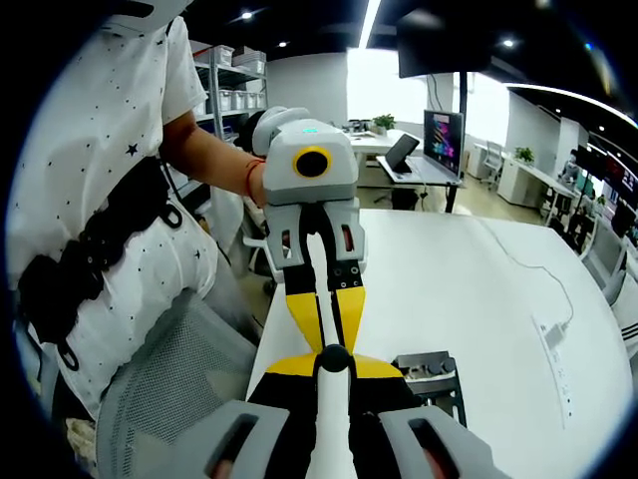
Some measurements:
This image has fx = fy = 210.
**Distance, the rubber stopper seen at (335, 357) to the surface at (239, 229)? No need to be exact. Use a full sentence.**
The vector from the rubber stopper seen at (335, 357) to the surface at (239, 229) has a length of 86 cm.

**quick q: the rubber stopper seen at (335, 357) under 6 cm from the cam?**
no

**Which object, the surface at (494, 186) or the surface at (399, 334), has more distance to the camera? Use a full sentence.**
Between the surface at (399, 334) and the surface at (494, 186), the one that lies farther from the camera is the surface at (494, 186).

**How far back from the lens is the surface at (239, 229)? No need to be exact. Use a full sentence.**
The distance from the camera to the surface at (239, 229) is 87 cm.

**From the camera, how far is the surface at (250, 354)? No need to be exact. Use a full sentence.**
The surface at (250, 354) appears at a camera distance of 30 cm.

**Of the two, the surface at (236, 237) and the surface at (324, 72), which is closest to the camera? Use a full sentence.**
For the surface at (236, 237) versus the surface at (324, 72), closer to the camera is the surface at (236, 237).

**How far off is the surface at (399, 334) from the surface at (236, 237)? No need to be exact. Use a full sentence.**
From the surface at (236, 237) to the surface at (399, 334) it is 77 cm.

